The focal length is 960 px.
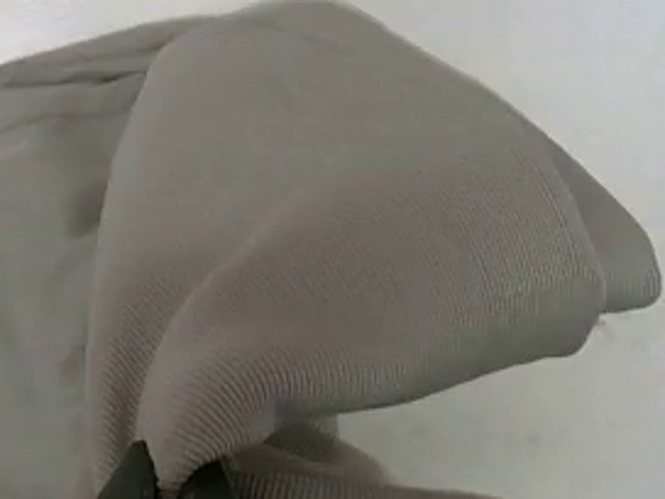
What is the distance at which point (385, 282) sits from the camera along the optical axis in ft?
0.54

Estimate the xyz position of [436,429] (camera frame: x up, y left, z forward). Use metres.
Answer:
(-0.075, -0.043, 0.402)

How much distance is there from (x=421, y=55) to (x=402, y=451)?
15.9cm

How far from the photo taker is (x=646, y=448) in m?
0.43

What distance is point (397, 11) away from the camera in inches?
14.35

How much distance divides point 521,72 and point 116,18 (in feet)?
0.50

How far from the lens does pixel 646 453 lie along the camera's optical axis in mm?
427

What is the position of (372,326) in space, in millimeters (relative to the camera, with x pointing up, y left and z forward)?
(-13, -6, 160)

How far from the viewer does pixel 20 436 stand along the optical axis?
13.88 inches

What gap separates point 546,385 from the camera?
40.9cm

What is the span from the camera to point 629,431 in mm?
423

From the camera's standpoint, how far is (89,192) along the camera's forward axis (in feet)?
1.14

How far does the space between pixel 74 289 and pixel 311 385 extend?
22.0cm

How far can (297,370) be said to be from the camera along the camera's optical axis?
0.479 ft

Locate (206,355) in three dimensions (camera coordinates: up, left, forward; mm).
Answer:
(-16, 19, 141)
